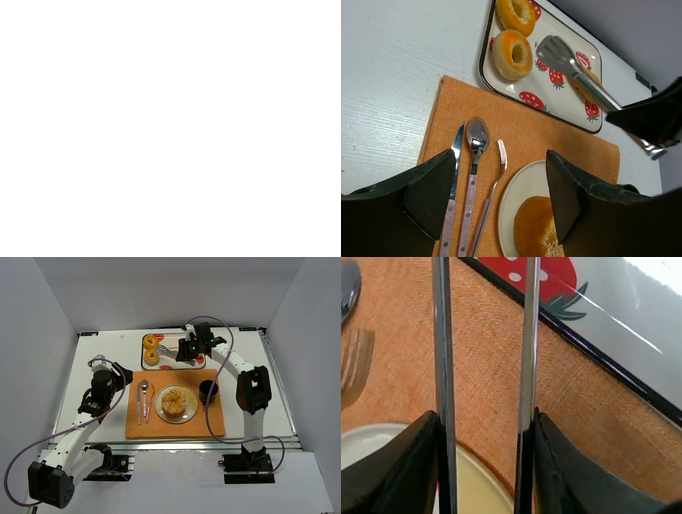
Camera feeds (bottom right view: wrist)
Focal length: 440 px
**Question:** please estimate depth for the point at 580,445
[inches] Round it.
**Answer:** 10 inches.

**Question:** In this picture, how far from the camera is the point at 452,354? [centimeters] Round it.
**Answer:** 28 centimeters.

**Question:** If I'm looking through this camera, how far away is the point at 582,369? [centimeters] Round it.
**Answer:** 24 centimeters.

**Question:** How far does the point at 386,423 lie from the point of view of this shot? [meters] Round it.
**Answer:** 0.30 meters.

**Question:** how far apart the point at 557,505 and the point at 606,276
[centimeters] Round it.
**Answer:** 19 centimeters.

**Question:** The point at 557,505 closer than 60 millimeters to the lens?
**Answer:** No.

